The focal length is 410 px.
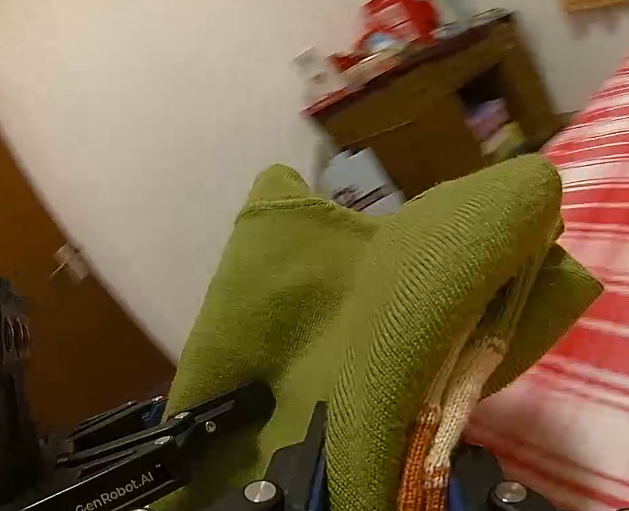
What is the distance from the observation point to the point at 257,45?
1.756 meters

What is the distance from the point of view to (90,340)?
1.315 m

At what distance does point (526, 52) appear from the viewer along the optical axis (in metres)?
1.818

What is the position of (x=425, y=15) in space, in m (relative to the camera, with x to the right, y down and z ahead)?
(0.540, -1.329, 1.896)

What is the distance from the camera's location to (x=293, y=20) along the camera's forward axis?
182.5 centimetres

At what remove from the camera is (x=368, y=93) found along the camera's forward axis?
1.554m

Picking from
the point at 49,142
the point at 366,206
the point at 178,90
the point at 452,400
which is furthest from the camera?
the point at 366,206

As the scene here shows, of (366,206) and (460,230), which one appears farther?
(366,206)

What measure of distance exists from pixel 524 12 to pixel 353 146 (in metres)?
1.280

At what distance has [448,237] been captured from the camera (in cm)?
9.2

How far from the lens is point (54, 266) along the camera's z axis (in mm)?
1270

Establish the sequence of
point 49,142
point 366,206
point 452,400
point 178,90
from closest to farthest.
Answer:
1. point 452,400
2. point 49,142
3. point 178,90
4. point 366,206

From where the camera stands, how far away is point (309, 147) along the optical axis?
1.913 m

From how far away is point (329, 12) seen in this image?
191.2cm

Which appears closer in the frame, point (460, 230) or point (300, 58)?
point (460, 230)

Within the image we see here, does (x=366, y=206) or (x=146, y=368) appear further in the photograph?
(x=366, y=206)

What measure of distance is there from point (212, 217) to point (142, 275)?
0.384m

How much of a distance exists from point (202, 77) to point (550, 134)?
5.948 feet

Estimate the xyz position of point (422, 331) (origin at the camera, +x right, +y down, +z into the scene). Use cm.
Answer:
(2.2, 1.6, 8.2)

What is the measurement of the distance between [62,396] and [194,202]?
36.78 inches

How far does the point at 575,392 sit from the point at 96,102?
1.800m

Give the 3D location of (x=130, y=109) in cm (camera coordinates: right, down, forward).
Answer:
(-78.5, -62.1, 151.8)

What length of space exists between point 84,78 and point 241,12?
78.3 centimetres
